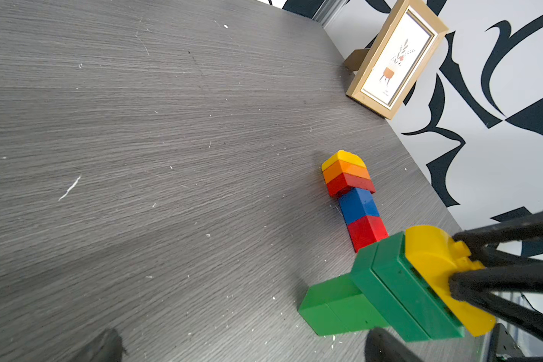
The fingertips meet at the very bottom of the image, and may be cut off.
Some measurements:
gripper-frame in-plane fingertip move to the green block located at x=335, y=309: 80 mm to the right, then 85 mm down
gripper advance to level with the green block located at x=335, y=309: 90 mm
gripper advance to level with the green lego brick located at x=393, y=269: 68 mm
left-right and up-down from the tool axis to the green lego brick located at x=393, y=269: 101 mm to the right, then 26 mm down
